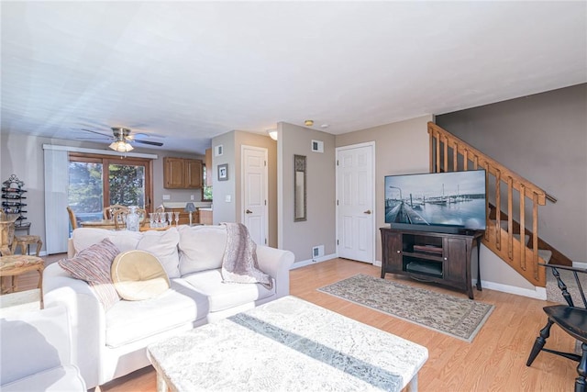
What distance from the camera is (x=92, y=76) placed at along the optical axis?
8.32 feet

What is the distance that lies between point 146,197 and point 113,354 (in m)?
5.47

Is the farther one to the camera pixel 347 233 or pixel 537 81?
pixel 347 233

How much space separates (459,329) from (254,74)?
9.75 ft

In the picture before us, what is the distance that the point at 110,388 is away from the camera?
65.2 inches

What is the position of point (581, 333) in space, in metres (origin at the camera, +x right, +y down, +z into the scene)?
(1.60, 0.77, 1.48)

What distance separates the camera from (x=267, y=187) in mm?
4965

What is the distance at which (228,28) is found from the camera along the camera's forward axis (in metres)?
1.83

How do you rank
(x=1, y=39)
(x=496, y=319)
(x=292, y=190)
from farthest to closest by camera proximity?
(x=292, y=190) → (x=496, y=319) → (x=1, y=39)

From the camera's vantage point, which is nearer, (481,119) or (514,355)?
(514,355)

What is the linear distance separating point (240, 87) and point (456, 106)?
283 cm

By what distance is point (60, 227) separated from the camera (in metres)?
5.27

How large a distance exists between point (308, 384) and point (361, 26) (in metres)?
2.10

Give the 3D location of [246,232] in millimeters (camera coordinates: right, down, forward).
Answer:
(-487, 378, 2740)

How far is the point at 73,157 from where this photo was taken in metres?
5.49

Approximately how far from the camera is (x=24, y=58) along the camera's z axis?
2.18m

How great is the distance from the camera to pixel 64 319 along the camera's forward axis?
47.8 inches

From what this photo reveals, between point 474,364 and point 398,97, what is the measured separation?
2.68 m

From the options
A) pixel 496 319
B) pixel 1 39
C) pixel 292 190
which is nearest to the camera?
pixel 1 39

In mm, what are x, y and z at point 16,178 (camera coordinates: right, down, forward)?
(-5015, -316, 4820)

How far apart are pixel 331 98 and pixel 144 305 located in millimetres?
2774

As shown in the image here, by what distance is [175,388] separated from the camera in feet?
3.44

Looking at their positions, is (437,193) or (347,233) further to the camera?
(347,233)
